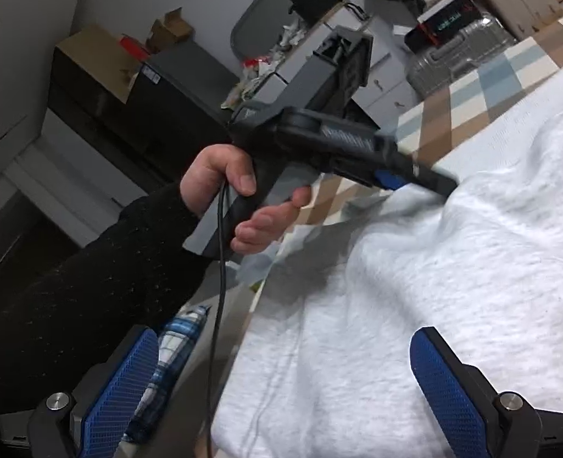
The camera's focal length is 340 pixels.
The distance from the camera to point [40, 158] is 279.9 cm.
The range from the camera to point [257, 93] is 173.2 cm.
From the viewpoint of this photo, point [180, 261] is 33.6 cm away.
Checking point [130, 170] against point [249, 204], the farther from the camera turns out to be point [130, 170].
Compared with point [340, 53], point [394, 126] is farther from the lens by 36.0 cm.
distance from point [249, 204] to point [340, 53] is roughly 13.4 cm
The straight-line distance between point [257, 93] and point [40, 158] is 254.6 cm.
